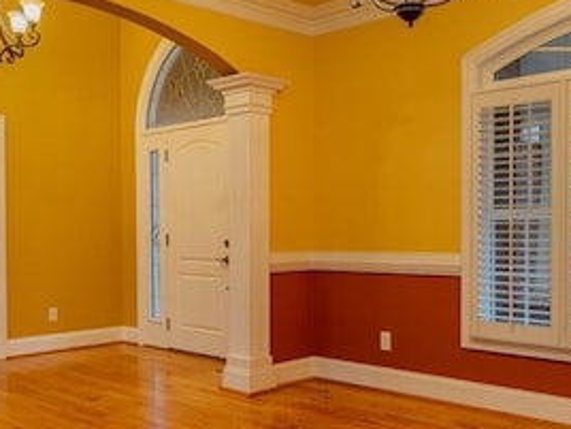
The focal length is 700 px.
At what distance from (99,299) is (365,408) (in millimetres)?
3316

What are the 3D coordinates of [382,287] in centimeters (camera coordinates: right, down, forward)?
(68, 51, 486)

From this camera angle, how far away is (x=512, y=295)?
4.16 m

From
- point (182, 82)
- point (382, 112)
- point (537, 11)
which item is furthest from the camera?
point (182, 82)

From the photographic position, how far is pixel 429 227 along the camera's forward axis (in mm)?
4583

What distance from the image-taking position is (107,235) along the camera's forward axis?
6.80m

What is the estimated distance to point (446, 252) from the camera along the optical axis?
176 inches

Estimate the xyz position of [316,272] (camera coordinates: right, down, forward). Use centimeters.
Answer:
(24, 44, 527)

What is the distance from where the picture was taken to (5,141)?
6.16 meters

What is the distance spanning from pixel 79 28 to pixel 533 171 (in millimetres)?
4534

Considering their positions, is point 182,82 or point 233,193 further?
point 182,82

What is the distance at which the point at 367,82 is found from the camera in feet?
16.2

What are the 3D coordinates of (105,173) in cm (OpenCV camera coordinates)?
(-174, -39, 683)

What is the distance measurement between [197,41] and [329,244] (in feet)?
5.73

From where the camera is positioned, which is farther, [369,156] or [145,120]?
[145,120]

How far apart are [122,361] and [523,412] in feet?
10.9

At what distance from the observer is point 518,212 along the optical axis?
13.5ft

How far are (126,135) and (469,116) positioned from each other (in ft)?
12.3

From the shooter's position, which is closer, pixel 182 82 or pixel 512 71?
pixel 512 71

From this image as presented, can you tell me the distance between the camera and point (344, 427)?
395 cm

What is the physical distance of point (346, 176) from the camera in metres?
5.08

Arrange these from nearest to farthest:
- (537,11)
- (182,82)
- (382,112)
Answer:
(537,11) → (382,112) → (182,82)

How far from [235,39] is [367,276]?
1.87m
